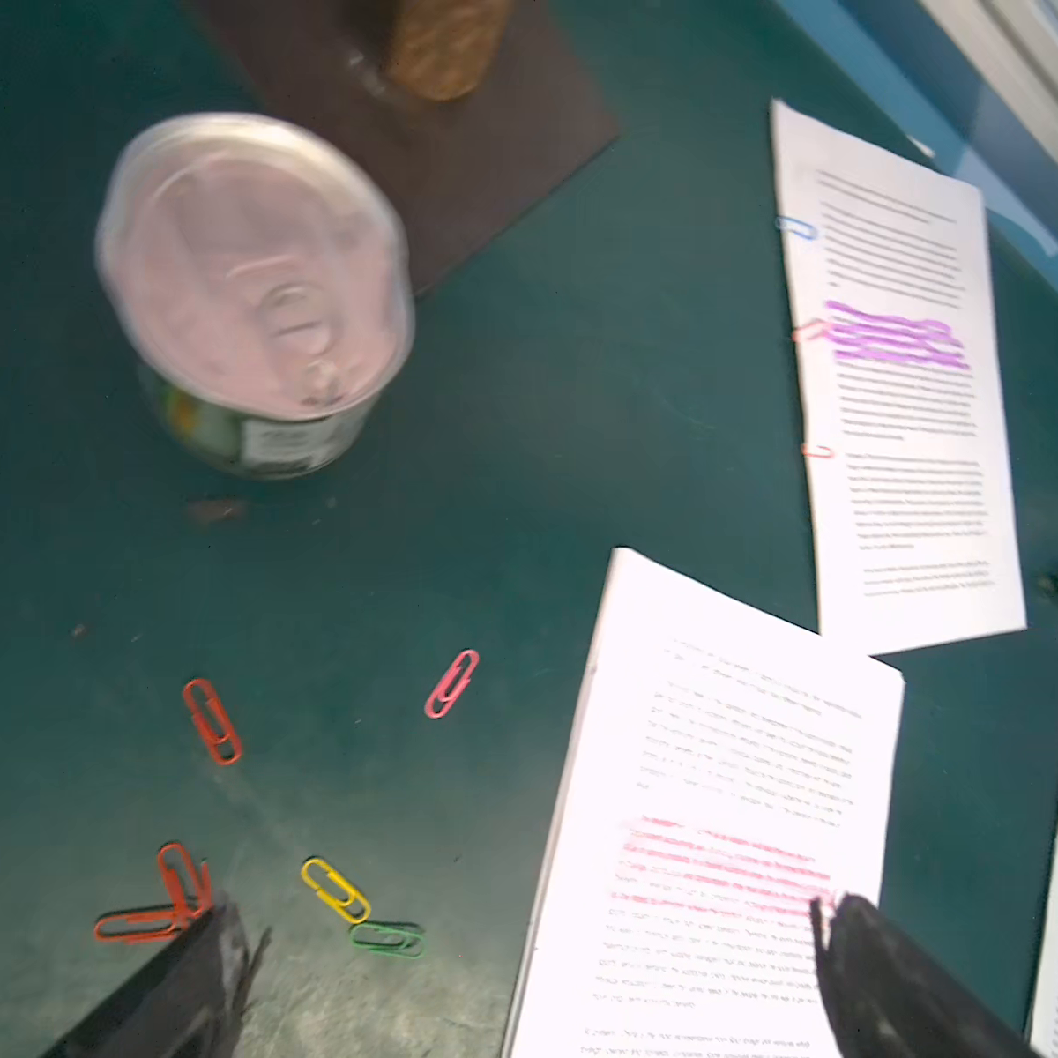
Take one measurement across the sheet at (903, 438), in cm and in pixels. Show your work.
True size: about 29.7 cm
Opposite edges: (874, 146), (924, 644)
Size in the image = sqrt((924 - 874)^2 + (644 - 146)^2) = 501 px
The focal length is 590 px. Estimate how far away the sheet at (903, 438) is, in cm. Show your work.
Distance from the camera = focal length * true size / size in the image = 590 * 29.7 / 501 = 35.0 cm
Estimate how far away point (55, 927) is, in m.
0.17
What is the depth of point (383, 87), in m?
0.23
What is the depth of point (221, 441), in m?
0.17
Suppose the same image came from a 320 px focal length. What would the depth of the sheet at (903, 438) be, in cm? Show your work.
Distance from the camera = focal length * true size / size in the image = 320 * 29.7 / 501 = 19.0 cm
